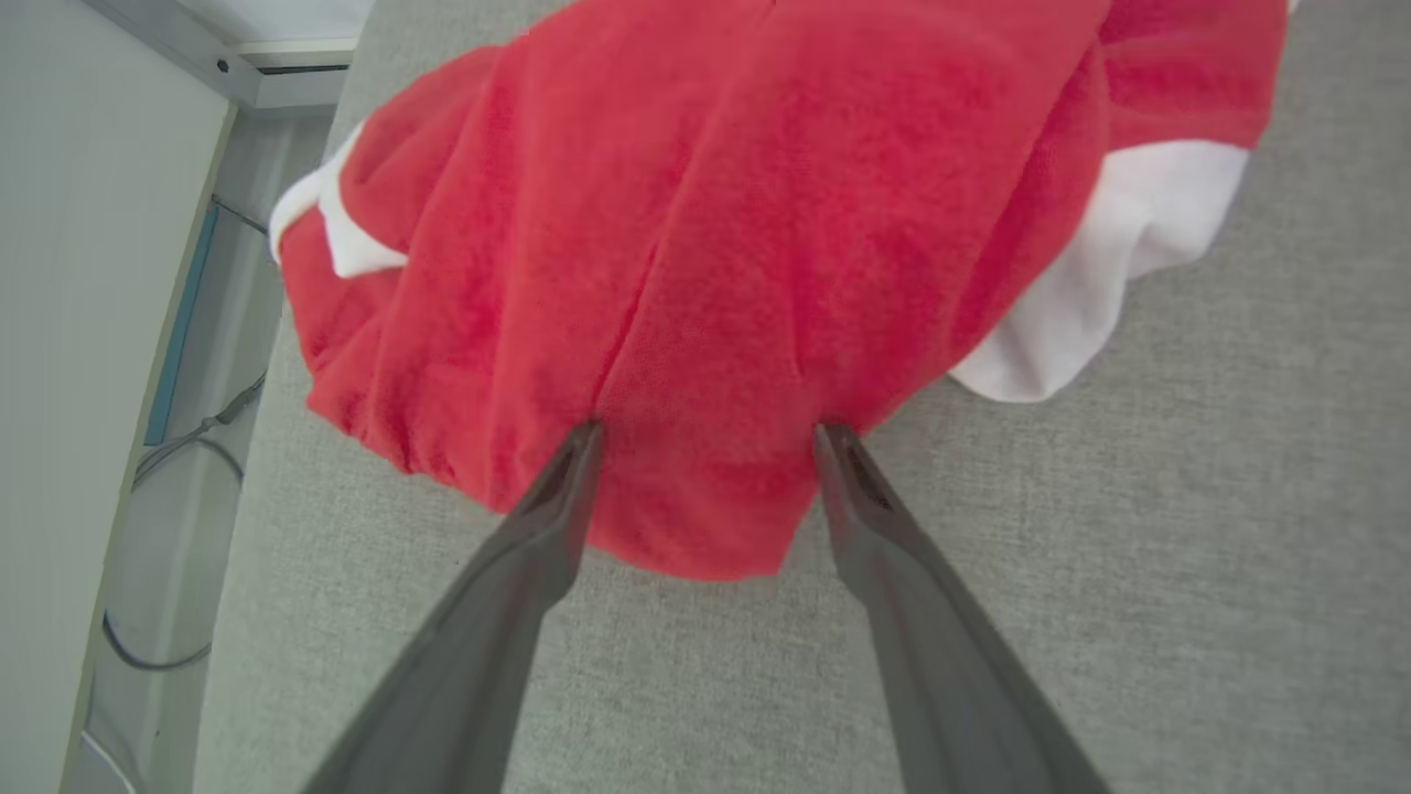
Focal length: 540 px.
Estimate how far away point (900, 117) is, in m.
0.08
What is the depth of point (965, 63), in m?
0.08
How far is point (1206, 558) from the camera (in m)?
0.10
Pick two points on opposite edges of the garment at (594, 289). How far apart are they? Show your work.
True span ≈ 16.6 cm
Edges: (288, 289), (1120, 289)
Span in pixels = 1120 - 288 = 832 px
